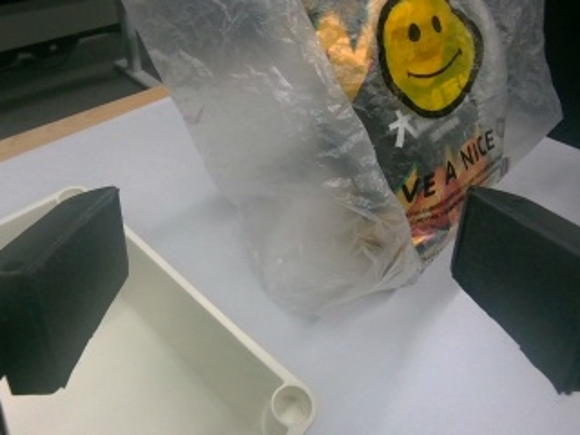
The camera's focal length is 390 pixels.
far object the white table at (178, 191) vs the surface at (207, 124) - The white table at (178, 191).
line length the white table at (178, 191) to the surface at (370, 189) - 0.215 m.
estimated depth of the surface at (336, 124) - 0.192 m.
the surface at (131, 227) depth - 0.323 m.
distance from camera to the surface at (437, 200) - 0.273 m.
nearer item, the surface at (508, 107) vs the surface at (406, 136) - The surface at (406, 136).
